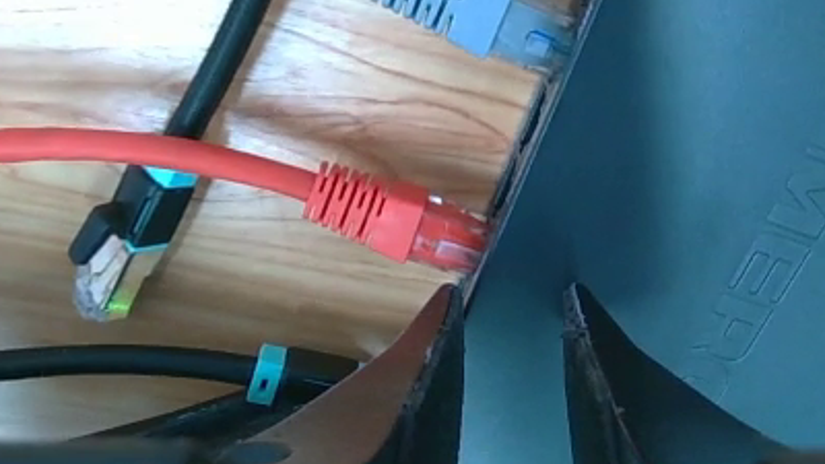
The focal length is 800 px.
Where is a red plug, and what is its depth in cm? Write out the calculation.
Pixel: (399, 219)
Edge pixels: (382, 254), (412, 184)
Apparent size = √((412 − 382)² + (254 − 184)²) = 76 px
True size ≈ 1.5 cm
Depth = focal length × true size ÷ apparent size = 800 × 1.5 ÷ 76 = 15.8 cm
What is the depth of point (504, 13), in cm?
13.3
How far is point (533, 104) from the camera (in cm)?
15.4
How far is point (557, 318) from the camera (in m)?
0.150
